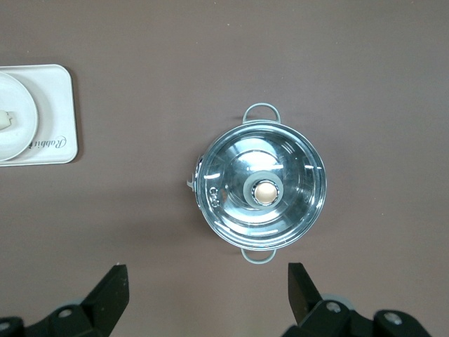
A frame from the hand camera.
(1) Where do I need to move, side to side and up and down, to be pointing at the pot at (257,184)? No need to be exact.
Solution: 7 centimeters to the right / 0 centimeters up.
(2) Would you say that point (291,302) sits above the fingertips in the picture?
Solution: No.
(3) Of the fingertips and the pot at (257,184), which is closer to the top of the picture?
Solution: The pot at (257,184).
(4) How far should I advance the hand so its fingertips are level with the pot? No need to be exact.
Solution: Approximately 29 centimeters.
